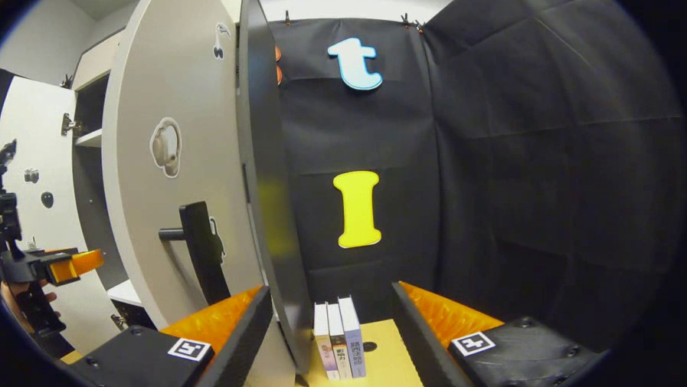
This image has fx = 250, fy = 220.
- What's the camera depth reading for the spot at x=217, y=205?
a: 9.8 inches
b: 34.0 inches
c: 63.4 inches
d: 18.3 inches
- a
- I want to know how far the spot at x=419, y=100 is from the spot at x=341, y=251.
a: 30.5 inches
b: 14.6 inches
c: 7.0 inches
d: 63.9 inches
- a
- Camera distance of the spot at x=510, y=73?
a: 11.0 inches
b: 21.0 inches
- b
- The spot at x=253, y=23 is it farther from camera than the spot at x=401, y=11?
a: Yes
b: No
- b
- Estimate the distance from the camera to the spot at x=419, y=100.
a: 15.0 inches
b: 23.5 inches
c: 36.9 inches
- c
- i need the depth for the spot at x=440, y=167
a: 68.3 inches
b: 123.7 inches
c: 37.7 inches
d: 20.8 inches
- c
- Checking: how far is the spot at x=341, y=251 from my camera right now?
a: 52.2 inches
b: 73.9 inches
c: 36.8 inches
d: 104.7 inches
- c
